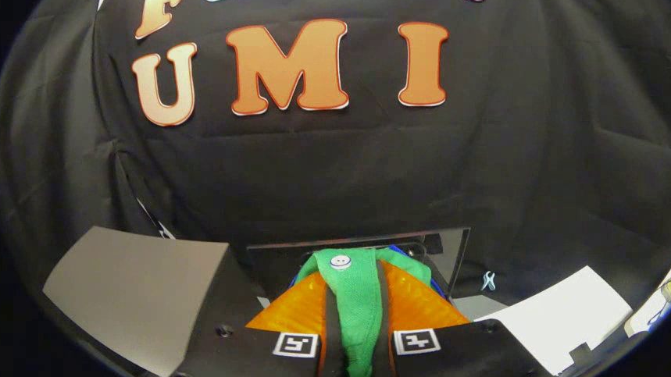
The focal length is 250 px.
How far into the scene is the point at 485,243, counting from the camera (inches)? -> 42.0 in.
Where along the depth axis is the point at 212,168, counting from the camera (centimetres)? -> 84.0 cm.
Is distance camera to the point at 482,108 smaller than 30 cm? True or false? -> False.
